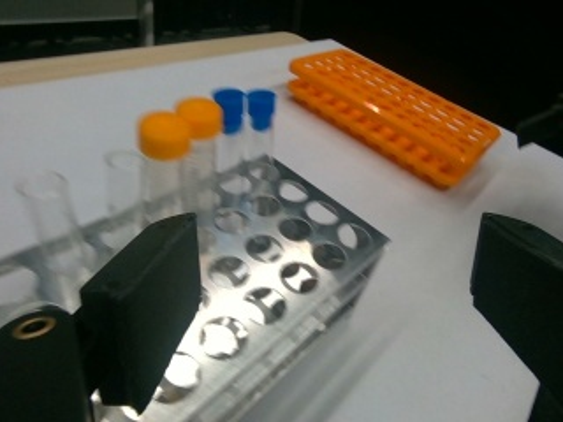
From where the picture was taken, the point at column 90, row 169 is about 32 cm away.
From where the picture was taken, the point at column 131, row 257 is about 7 cm away.
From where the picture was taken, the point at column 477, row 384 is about 24 cm away.
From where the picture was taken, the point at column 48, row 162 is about 31 cm away.
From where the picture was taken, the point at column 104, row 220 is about 18 cm away.
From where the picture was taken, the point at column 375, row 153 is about 43 cm away.
